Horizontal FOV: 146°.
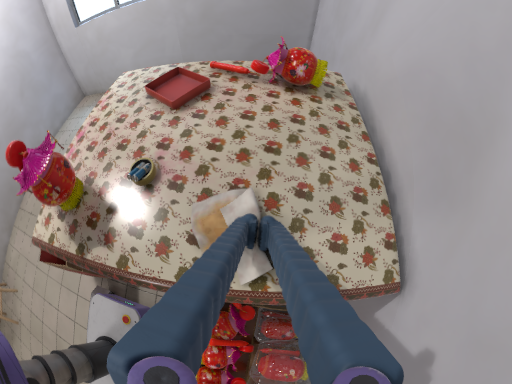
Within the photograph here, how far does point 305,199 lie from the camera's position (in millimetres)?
347

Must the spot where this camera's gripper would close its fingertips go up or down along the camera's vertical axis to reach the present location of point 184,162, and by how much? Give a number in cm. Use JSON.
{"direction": "up", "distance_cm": 11.7}

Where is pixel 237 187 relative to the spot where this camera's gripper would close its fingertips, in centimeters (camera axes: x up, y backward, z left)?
(6.7, -5.6, 3.6)

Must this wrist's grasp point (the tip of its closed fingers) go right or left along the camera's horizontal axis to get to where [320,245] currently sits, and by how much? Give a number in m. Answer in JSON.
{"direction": "right", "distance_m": 0.102}

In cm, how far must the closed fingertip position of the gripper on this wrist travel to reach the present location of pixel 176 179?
18.2

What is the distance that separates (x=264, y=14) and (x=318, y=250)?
5.445 ft

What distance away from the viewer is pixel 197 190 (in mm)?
347

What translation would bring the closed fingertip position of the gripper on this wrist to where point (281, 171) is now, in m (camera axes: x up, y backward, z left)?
(0.097, -0.075, -0.045)

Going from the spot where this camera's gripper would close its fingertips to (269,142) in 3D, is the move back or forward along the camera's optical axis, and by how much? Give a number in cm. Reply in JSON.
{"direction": "forward", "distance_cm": 10.7}

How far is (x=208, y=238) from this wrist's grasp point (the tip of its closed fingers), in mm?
79

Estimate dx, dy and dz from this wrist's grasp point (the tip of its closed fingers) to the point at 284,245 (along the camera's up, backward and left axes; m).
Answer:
(0.009, 0.116, -0.024)

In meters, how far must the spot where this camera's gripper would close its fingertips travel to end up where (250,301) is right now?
0.109

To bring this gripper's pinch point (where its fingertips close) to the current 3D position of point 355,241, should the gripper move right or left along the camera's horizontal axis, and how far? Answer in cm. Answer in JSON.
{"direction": "right", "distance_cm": 17.0}

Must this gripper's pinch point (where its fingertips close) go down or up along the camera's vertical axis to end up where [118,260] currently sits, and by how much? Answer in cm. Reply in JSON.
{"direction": "down", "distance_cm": 6.0}

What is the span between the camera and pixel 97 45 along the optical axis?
1205 millimetres

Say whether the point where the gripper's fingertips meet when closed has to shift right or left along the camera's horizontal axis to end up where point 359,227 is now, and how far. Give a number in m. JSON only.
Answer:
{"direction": "right", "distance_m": 0.183}

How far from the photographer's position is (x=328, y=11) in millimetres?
789

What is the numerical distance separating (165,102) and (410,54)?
1.958 ft

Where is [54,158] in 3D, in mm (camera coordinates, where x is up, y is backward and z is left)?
(64, -242, 386)

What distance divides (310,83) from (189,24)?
146.8 centimetres
